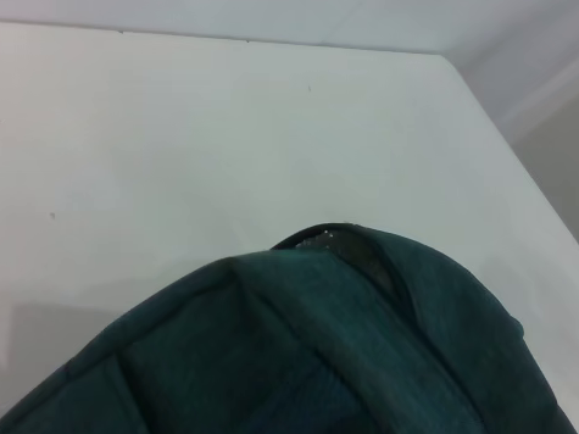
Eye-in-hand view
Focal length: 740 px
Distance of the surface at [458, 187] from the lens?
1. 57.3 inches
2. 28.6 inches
2
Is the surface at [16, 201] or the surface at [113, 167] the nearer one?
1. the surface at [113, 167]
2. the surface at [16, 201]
2
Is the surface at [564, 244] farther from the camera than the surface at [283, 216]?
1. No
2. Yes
2
